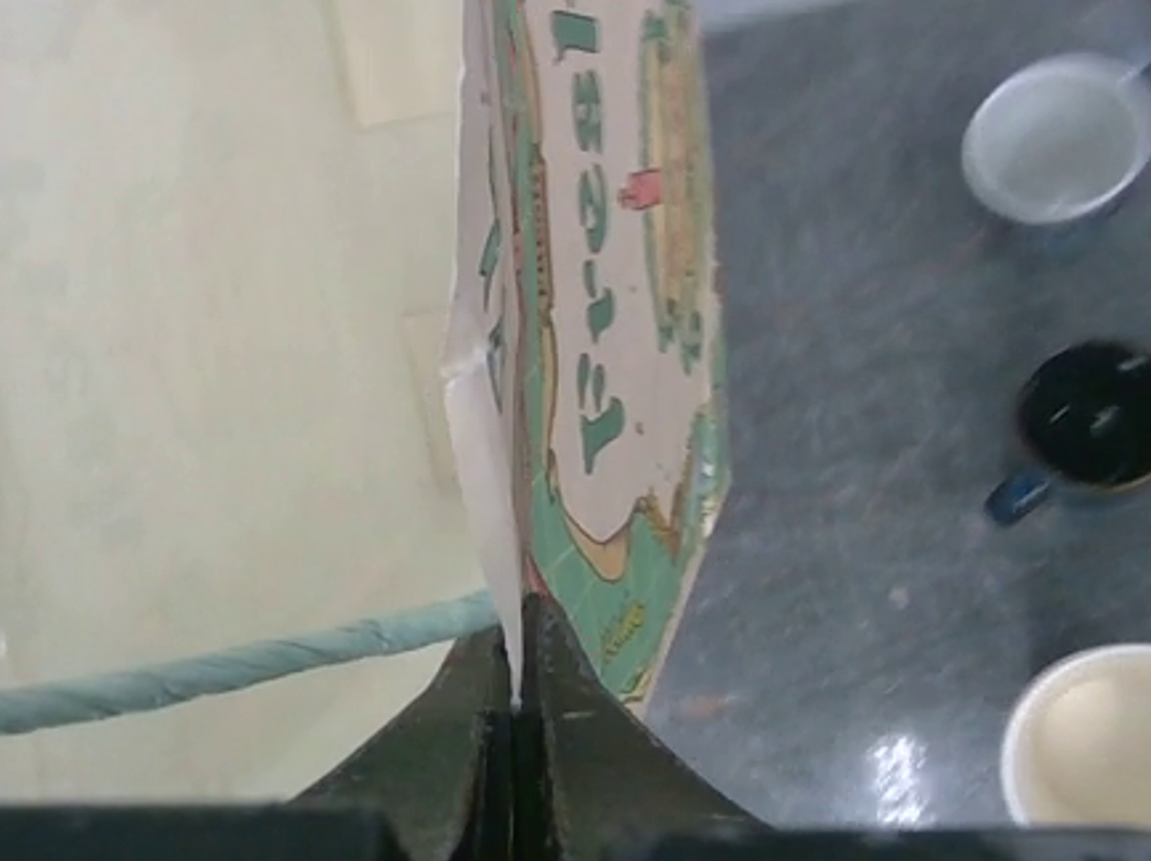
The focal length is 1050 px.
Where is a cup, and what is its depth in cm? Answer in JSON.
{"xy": [1104, 407], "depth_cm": 46.2}
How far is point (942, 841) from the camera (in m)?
0.03
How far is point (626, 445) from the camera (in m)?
0.19
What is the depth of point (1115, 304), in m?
0.49
